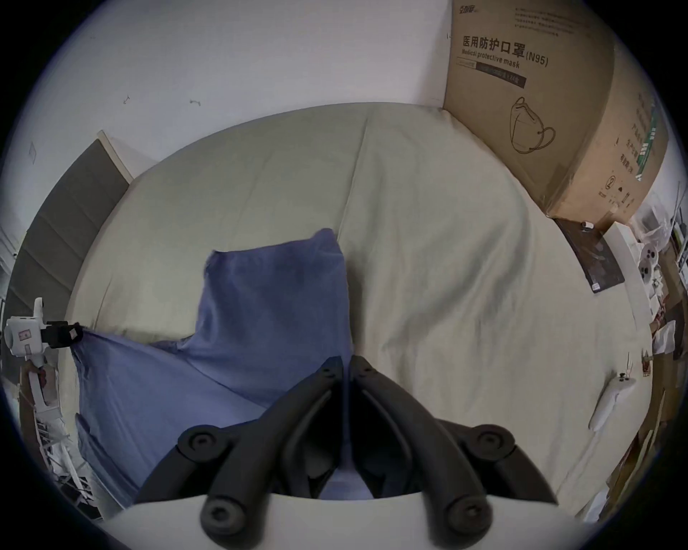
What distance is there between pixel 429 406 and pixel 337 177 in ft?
1.030

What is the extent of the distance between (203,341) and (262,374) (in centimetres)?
8.0

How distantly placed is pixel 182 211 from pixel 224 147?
27.6 cm

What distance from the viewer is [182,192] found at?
1.147 ft

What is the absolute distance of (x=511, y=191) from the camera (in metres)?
0.268

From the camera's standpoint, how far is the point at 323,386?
0.075 metres

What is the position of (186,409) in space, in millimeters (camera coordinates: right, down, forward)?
(-167, 143, 142)

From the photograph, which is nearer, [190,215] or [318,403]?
[318,403]

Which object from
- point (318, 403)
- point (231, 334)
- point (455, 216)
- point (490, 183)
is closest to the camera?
point (318, 403)

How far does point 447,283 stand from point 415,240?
0.062 metres

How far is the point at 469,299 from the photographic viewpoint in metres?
0.182

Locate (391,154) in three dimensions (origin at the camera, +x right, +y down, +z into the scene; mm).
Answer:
(85, -218, 321)

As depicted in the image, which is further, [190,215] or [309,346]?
[190,215]

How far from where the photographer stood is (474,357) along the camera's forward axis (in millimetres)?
153

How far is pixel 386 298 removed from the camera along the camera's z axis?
0.625 feet

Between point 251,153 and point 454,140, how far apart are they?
0.472 meters

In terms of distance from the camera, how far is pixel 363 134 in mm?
374

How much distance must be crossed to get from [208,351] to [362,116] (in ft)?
1.994

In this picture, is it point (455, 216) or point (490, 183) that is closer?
point (455, 216)

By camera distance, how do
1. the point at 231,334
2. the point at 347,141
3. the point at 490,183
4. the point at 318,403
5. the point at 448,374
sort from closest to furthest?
the point at 318,403 → the point at 448,374 → the point at 231,334 → the point at 490,183 → the point at 347,141

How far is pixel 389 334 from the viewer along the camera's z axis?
17.3cm

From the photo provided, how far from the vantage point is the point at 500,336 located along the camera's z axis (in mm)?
159

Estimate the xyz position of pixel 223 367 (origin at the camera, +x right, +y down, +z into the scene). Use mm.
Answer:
(-117, 89, 162)
